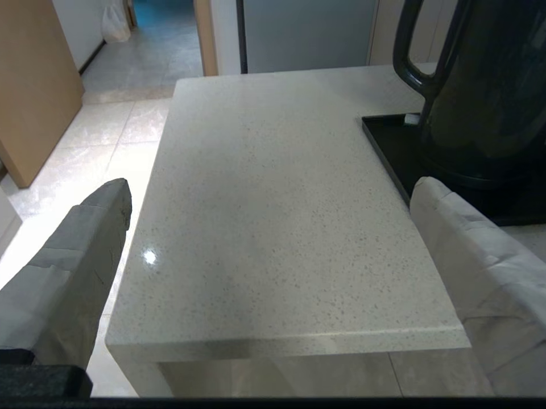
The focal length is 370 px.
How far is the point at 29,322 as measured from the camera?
0.239ft

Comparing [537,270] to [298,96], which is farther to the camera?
[298,96]

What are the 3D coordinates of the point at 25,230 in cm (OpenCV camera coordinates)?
(-116.5, 12.2, 162.3)

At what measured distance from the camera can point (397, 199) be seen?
1.591ft

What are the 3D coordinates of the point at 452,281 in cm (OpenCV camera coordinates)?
(5.2, 2.3, 11.3)

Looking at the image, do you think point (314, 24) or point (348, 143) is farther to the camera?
point (314, 24)

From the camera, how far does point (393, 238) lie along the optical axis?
437 millimetres

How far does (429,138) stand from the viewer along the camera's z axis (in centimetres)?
50.6

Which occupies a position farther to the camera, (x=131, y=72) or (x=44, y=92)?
(x=131, y=72)

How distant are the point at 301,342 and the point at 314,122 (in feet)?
1.288

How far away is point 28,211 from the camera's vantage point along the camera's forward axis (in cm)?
172.2

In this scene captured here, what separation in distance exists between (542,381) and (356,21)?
197.3cm

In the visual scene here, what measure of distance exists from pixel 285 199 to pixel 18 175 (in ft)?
6.081

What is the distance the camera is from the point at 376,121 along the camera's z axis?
1.963 ft

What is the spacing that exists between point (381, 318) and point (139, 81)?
9.854 ft

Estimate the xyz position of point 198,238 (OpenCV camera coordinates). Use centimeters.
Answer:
(-9.2, 4.1, 44.4)

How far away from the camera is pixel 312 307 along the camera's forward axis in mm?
370

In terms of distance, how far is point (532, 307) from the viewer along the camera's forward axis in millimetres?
86

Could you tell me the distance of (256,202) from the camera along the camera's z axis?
19.37 inches

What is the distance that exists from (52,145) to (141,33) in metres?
2.215

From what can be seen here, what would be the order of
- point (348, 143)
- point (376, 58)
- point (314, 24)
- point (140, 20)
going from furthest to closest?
point (140, 20), point (376, 58), point (314, 24), point (348, 143)

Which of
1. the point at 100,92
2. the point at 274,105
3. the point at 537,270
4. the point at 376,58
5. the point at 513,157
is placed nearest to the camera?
the point at 537,270

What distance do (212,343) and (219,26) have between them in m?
1.796
